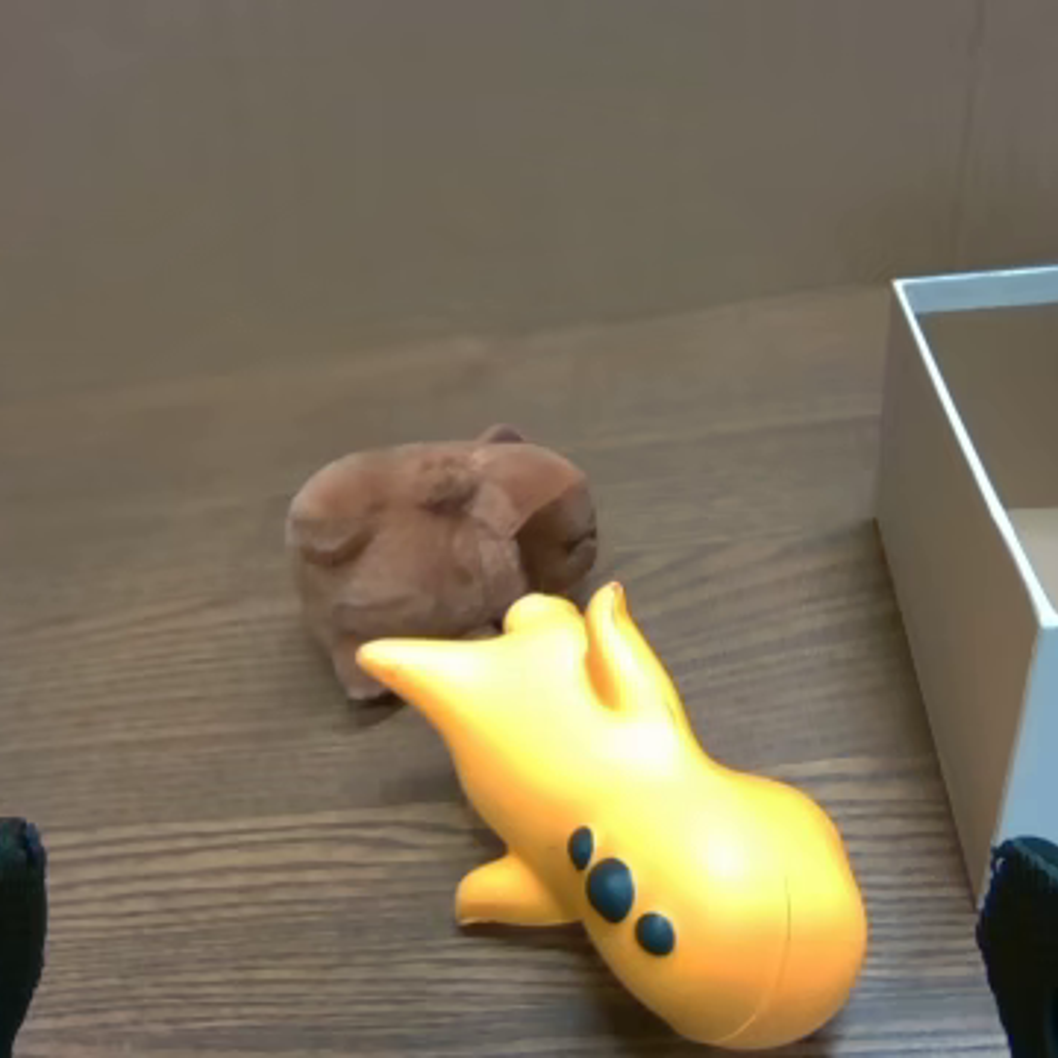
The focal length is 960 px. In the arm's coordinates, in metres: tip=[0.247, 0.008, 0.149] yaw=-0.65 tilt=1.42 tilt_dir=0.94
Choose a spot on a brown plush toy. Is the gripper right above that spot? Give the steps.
Brown plush toy: pixel (445, 527)
Spot straight below the gripper: below the image
Offset right in the image ≈ -0.041 m
Offset up in the image ≈ 0.210 m
Image right, in the arm's axes = (cos(yaw), sin(yaw)) = (cos(-0.65), sin(-0.65)) = (0.796, -0.605)
Image up, in the arm's axes = (-sin(yaw), cos(yaw)) = (0.605, 0.796)
Move = offset right × image right + offset up × image up = -0.041 × (0.796, -0.605) + 0.210 × (0.605, 0.796) = (0.094, 0.192) m
Goal = tip + move = (0.247, 0.008) + (0.094, 0.192) = (0.341, 0.200) m
Distance to move = √(0.094² + 0.192²) = 0.214 m
Lined up (within 0.02 m)? 0.214 ≥ 0.02, so no
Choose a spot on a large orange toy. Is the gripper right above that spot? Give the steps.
Large orange toy: pixel (680, 853)
Spot straight below the gripper: below the image
Offset right in the image ≈ 0.022 m
Offset up in the image ≈ 0.071 m
Image right, in the arm's axes = (cos(yaw), sin(yaw)) = (cos(-0.65), sin(-0.65)) = (0.796, -0.605)
Image up, in the arm's axes = (-sin(yaw), cos(yaw)) = (0.605, 0.796)
Move = offset right × image right + offset up × image up = 0.022 × (0.796, -0.605) + 0.071 × (0.605, 0.796) = (0.060, 0.043) m
Goal = tip + move = (0.247, 0.008) + (0.060, 0.043) = (0.307, 0.051) m
Distance to move = √(0.060² + 0.043²) = 0.074 m
Lined up (within 0.02 m)? 0.074 ≥ 0.02, so no
